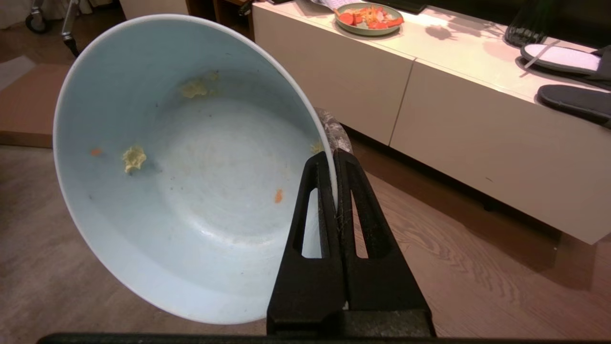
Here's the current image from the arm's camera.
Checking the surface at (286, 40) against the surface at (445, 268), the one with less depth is the surface at (445, 268).
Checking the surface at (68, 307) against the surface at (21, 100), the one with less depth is the surface at (68, 307).
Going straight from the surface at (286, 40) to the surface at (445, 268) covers 84.2 cm.
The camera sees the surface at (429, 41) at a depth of 83.7 cm.
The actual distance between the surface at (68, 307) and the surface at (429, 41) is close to 114.0 cm.
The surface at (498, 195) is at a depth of 84.8 cm.
